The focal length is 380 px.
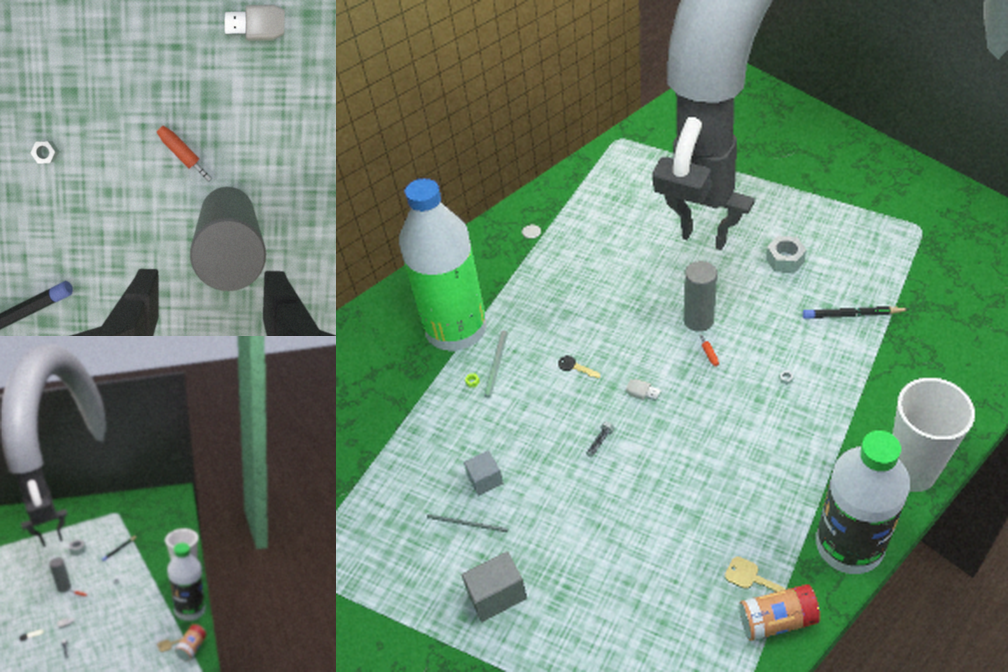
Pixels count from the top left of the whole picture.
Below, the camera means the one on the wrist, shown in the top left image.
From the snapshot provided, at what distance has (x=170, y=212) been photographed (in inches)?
9.56

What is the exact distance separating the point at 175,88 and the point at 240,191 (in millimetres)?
74

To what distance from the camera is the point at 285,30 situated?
21.8 centimetres

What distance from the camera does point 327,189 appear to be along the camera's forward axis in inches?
8.89

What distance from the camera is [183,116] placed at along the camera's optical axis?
23.4 centimetres

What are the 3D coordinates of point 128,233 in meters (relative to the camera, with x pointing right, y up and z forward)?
(-0.025, -0.042, 0.249)

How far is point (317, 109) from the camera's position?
0.22 metres

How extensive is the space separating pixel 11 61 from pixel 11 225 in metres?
0.10

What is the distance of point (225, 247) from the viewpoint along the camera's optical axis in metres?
0.16

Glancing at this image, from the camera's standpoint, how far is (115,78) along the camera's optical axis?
0.777ft

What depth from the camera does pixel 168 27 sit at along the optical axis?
228mm

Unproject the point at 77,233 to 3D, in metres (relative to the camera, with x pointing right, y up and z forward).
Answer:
(-0.058, -0.042, 0.254)

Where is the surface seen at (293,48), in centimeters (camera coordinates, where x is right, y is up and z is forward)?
(7.4, 7.0, 21.8)

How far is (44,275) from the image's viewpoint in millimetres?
261
